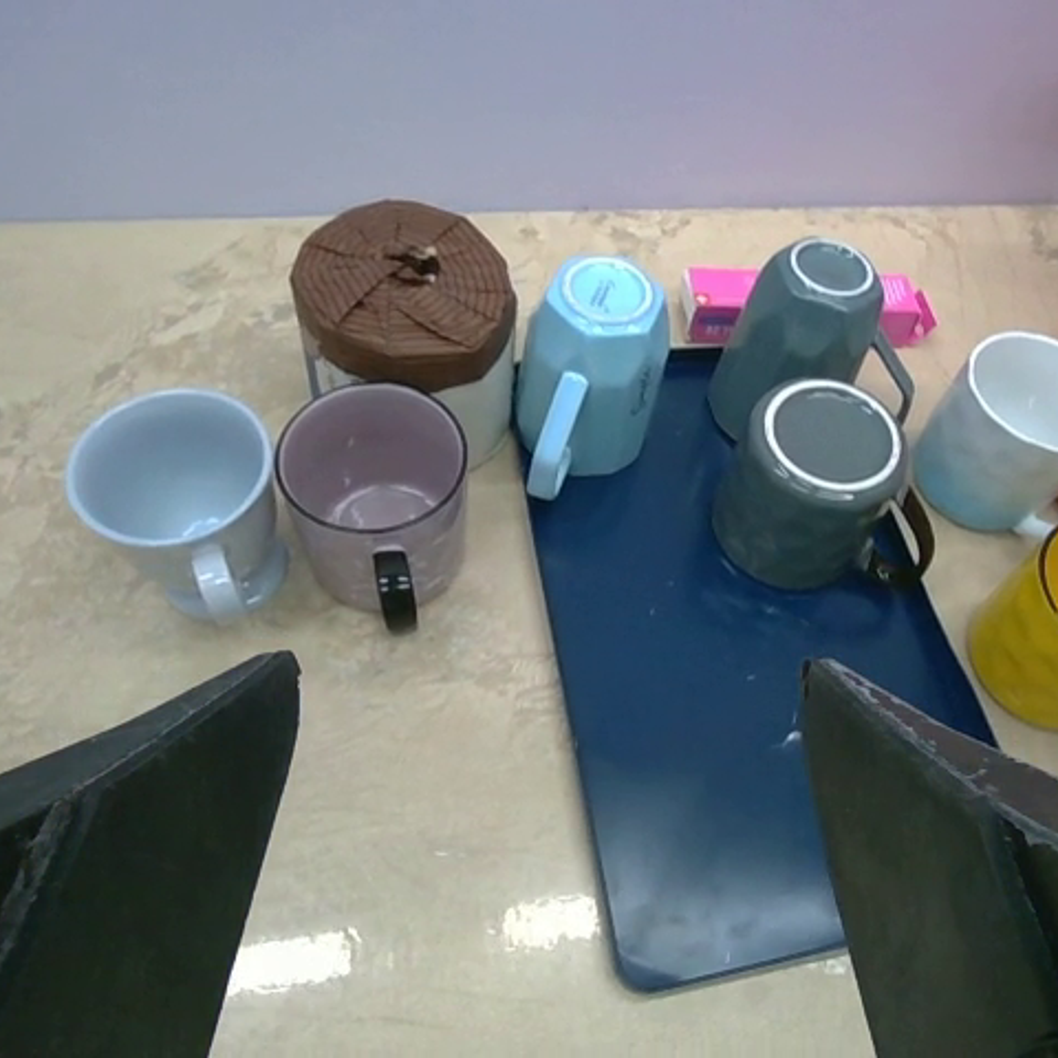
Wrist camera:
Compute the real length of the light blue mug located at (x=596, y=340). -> 12.3 centimeters.
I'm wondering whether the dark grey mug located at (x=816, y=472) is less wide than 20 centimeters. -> Yes.
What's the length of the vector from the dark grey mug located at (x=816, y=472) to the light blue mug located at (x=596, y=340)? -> 12.7 centimeters.
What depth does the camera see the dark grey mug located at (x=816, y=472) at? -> 42.3 centimeters.
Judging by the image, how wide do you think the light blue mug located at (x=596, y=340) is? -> 7.4 centimeters.
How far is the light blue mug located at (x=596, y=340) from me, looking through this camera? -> 42.9 centimeters.
